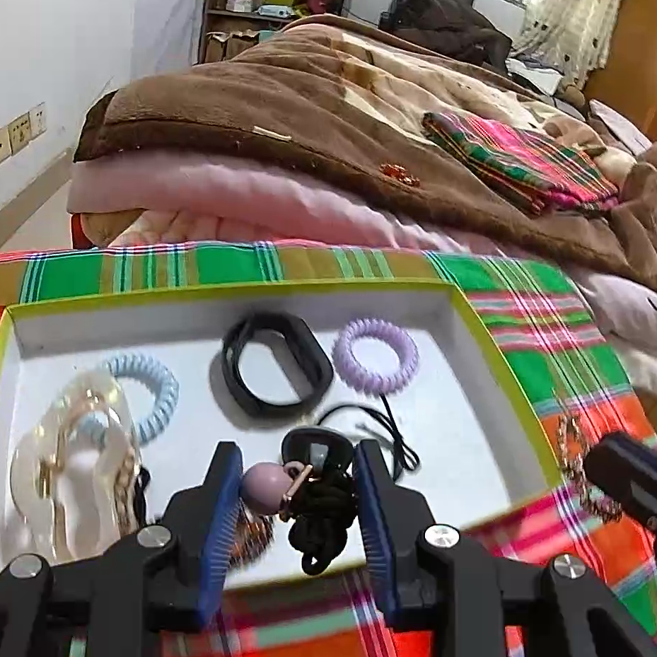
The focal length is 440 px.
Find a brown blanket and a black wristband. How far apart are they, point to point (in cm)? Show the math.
Brown blanket: pixel (330, 99), depth ≈ 55.1 cm
Black wristband: pixel (295, 332), depth ≈ 24.1 cm
Gap across the image ≈ 34.3 cm
Depth gap = 55.1 - 24.1 = 31.0 cm
Straight-line distance = sqrt(gap across the image^2 + depth gap^2) = sqrt(34.3^2 + 31.0^2) = 46.2 cm
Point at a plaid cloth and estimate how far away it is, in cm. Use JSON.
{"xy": [535, 172], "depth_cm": 55.8}
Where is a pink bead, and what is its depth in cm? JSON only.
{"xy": [267, 481], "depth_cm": 11.2}
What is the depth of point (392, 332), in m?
0.268
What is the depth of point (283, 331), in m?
0.247
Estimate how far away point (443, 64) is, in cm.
131.4
